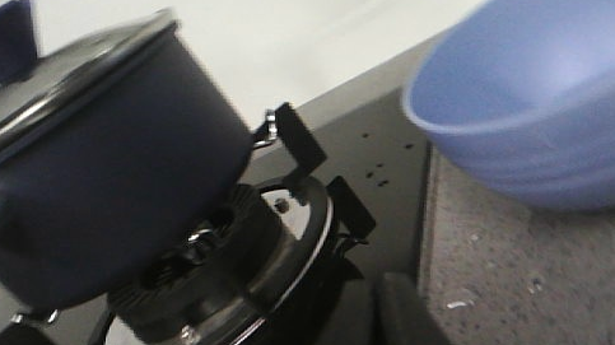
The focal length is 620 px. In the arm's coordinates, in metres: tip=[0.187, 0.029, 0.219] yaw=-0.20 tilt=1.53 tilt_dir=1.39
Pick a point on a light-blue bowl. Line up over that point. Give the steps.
Light-blue bowl: pixel (606, 57)
Spot straight below the gripper: below the image
Offset right in the image ≈ 0.094 m
Offset up in the image ≈ 0.209 m
Image right, in the arm's axes = (cos(yaw), sin(yaw)) = (cos(-0.20), sin(-0.20)) = (0.980, -0.199)
Image up, in the arm's axes = (-sin(yaw), cos(yaw)) = (0.199, 0.980)
Move = offset right × image right + offset up × image up = 0.094 × (0.980, -0.199) + 0.209 × (0.199, 0.980) = (0.134, 0.186) m
New position = tip + move = (0.187, 0.029) + (0.134, 0.186) = (0.321, 0.215) m
Length of the move = √(0.134² + 0.186²) = 0.229 m
Lined up before the move (within 0.02 m)? 0.229 ≥ 0.02, so no
